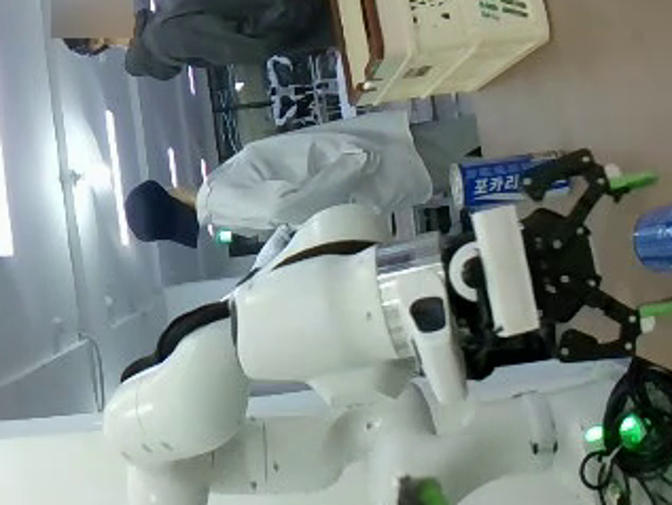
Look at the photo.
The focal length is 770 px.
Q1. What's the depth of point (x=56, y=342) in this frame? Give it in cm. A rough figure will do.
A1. Approximately 336 cm.

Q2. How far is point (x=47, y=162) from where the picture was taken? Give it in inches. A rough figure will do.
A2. Approximately 139 in.

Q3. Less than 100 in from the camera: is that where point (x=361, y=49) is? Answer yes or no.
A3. Yes.

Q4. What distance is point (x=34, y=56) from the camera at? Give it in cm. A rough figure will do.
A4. Approximately 348 cm.

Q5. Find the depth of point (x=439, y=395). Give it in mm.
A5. Approximately 515 mm.

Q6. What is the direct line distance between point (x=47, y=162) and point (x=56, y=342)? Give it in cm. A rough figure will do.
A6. Approximately 90 cm.

